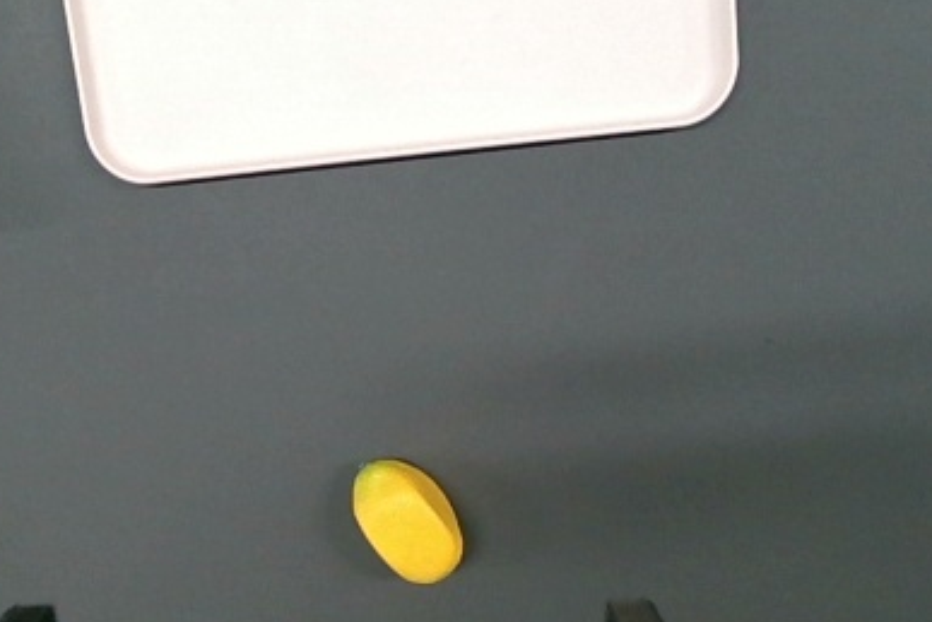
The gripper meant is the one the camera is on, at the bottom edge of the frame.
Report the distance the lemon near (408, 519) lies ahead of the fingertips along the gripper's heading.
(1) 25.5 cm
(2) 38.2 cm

2

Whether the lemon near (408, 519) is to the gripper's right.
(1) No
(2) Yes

2

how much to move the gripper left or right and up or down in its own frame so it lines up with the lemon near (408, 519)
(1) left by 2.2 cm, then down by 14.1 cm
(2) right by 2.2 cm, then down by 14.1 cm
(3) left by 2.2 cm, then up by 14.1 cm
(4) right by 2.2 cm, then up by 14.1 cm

2

